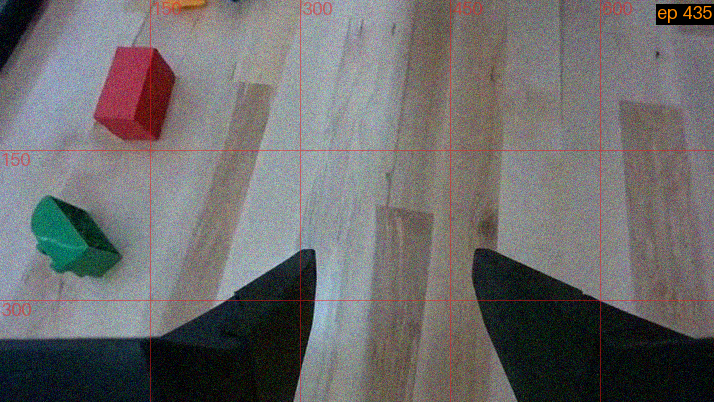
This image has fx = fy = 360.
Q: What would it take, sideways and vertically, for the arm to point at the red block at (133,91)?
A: 168mm left and 44mm up should do it.
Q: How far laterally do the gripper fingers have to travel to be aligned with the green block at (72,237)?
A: Close to 181mm left.
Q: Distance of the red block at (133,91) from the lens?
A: Somewhere near 247mm.
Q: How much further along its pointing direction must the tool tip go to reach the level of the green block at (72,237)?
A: 95mm.
